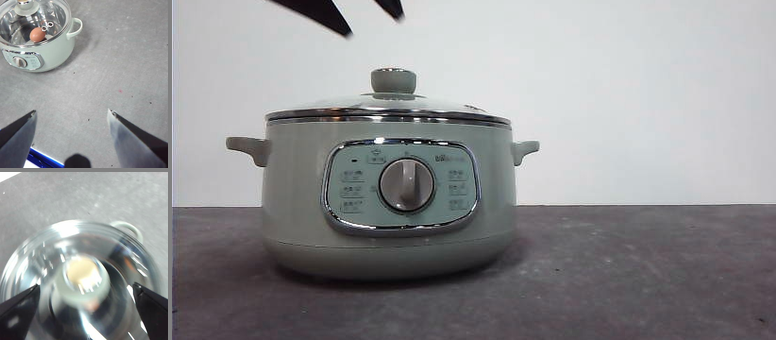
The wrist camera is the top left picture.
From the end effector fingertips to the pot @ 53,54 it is 0.34 metres.
